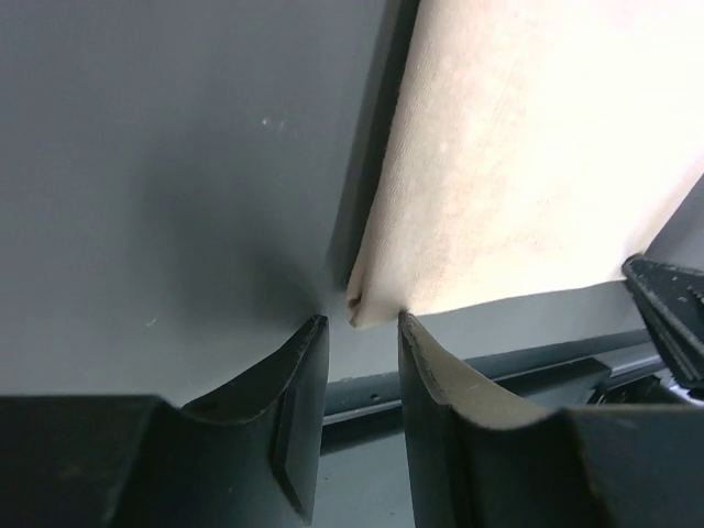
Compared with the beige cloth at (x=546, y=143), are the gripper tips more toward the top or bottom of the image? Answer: Bottom
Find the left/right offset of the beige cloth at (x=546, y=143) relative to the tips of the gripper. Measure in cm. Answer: Right by 7.2 cm
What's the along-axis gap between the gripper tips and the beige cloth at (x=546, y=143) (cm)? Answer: Around 6.2 cm
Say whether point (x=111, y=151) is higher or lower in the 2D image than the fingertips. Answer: Higher
